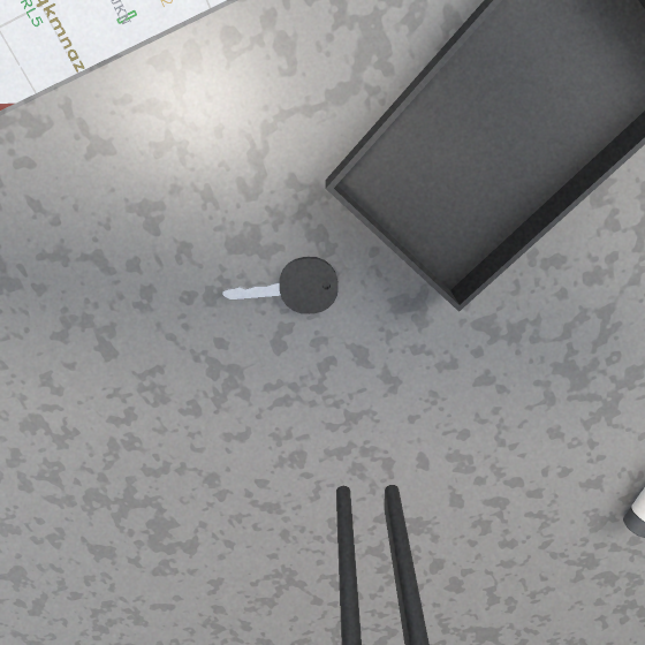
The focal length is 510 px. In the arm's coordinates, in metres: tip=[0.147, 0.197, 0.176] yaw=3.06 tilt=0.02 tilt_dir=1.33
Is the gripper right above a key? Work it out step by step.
Key: pixel (297, 286)
Spot straight below the gripper: (348, 320)
Error right in the image ≈ -0.024 m
Error up in the image ≈ 0.019 m
Image right, in the arm's axes = (cos(yaw), sin(yaw)) = (cos(3.06), sin(3.06)) = (-0.997, 0.082)
Image up, in the arm's axes = (-sin(yaw), cos(yaw)) = (-0.082, -0.997)
Move = error right × image right + error up × image up = -0.024 × (-0.997, 0.082) + 0.019 × (-0.082, -0.997) = (0.022, -0.021) m
Target = tip + move = (0.147, 0.197) + (0.022, -0.021) = (0.169, 0.176) m
Length of the move = √(0.022² + (-0.021)²) = 0.030 m
Lined up (within 0.02 m)? 0.030 ≥ 0.02, so no
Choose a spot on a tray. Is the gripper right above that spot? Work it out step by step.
Tray: pixel (500, 137)
Spot straight below the gripper: (348, 320)
Error right in the image ≈ 0.062 m
Error up in the image ≈ 0.080 m
Image right, in the arm's axes = (cos(yaw), sin(yaw)) = (cos(3.06), sin(3.06)) = (-0.997, 0.082)
Image up, in the arm's axes = (-sin(yaw), cos(yaw)) = (-0.082, -0.997)
Move = error right × image right + error up × image up = 0.062 × (-0.997, 0.082) + 0.080 × (-0.082, -0.997) = (-0.068, -0.075) m
Target = tip + move = (0.147, 0.197) + (-0.068, -0.075) = (0.079, 0.122) m
Length of the move = √((-0.068)² + (-0.075)²) = 0.101 m
Lined up (within 0.02 m)? 0.101 ≥ 0.02, so no
